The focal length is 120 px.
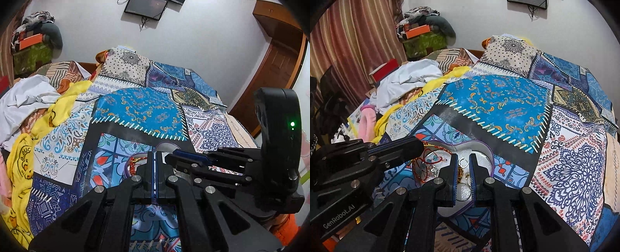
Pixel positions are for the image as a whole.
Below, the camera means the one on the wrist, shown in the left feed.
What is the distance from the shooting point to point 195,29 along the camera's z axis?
1039mm

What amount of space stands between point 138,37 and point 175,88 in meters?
1.05

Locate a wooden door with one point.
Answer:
[279,58]

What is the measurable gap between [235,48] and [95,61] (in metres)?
1.96

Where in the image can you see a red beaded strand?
[133,164]

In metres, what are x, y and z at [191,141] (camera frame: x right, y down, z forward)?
(0.083, 0.038, 0.268)

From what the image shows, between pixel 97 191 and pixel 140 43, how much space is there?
4.783 ft

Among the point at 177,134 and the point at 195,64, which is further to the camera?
the point at 195,64

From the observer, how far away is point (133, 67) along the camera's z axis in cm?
50.1

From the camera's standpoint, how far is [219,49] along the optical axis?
48.51 inches

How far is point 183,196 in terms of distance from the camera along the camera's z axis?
0.197 feet

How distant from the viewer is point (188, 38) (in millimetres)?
1139

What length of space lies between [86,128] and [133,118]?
0.10 meters

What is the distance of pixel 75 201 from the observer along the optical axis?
11.0cm

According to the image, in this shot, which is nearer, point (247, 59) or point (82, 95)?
point (82, 95)

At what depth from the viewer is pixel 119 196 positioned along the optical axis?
0.198 feet

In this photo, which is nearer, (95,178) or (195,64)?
(95,178)

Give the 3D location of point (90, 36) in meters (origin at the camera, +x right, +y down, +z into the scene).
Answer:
(-0.743, -1.011, 0.924)

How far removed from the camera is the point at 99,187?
0.07 meters
